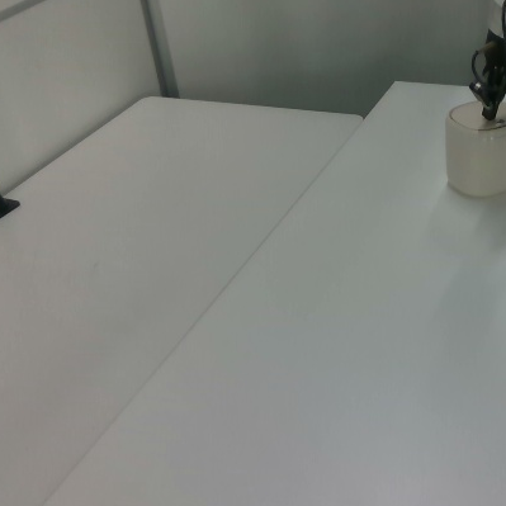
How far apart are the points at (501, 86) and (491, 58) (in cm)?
6.3
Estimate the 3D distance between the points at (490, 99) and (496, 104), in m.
0.036
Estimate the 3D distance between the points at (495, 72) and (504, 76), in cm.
2.2
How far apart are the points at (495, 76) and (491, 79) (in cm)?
0.8
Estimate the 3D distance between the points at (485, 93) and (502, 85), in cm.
4.0
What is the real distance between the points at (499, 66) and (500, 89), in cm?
5.6
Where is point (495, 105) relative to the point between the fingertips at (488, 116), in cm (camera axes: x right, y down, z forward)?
0.5, -1.0, -3.4
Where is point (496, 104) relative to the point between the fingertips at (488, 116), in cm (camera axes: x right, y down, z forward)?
0.7, -1.2, -3.4
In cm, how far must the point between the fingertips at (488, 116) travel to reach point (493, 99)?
5.4
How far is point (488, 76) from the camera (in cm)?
128.1
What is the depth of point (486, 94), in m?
1.297
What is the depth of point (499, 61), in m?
1.252
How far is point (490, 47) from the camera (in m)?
1.251
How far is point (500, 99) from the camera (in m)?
1.346
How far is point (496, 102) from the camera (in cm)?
133.9
